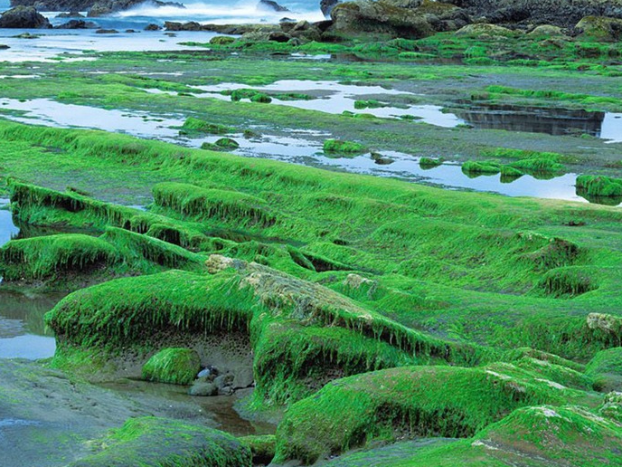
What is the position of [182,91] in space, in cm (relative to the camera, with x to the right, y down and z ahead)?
(-550, -604, 4040)

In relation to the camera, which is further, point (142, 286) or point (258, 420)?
point (142, 286)

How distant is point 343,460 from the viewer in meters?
7.64

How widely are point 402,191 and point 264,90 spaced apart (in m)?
23.8

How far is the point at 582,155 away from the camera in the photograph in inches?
985

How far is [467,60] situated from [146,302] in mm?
52834

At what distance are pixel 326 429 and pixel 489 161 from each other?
16.7m

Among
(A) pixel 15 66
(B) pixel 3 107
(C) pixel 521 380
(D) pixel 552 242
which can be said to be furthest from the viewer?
(A) pixel 15 66

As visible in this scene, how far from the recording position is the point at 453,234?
15.4 m

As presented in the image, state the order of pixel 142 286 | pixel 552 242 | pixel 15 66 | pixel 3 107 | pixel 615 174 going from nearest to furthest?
pixel 142 286 → pixel 552 242 → pixel 615 174 → pixel 3 107 → pixel 15 66

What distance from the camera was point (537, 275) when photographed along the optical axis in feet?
45.3

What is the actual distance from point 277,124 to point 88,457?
78.3 ft

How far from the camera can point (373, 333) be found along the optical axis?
990 cm

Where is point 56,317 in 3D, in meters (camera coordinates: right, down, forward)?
(-3.01, 0.99, 11.23)

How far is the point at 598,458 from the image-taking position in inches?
289

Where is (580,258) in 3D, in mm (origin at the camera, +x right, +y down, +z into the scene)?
(3896, 352, 14113)

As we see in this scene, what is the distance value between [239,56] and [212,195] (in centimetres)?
4745

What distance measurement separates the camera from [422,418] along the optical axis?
816 cm

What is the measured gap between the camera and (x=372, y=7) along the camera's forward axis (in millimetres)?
78687

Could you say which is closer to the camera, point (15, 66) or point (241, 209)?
point (241, 209)

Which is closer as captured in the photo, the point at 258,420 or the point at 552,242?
the point at 258,420

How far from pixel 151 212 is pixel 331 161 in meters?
6.76

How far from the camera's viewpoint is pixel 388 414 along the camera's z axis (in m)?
8.17
